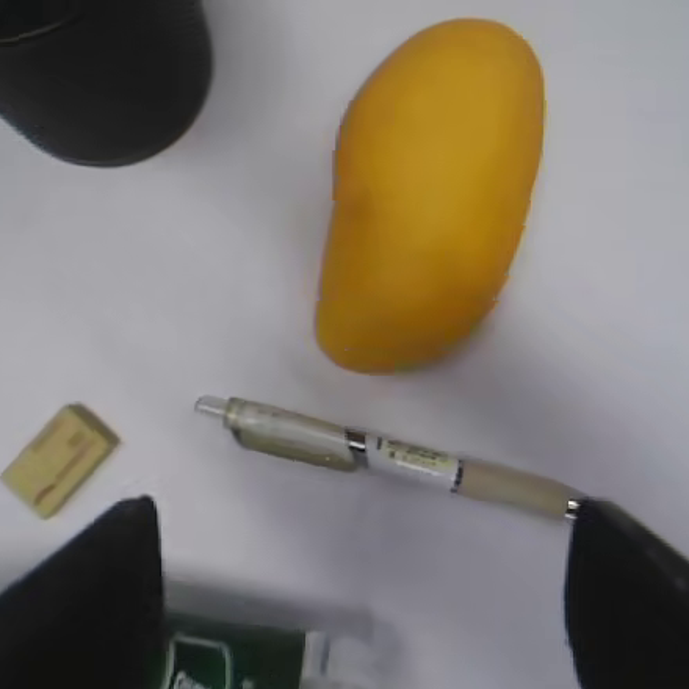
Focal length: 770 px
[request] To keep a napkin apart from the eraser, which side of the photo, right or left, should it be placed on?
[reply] Right.
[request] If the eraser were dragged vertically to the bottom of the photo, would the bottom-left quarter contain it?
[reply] Yes.
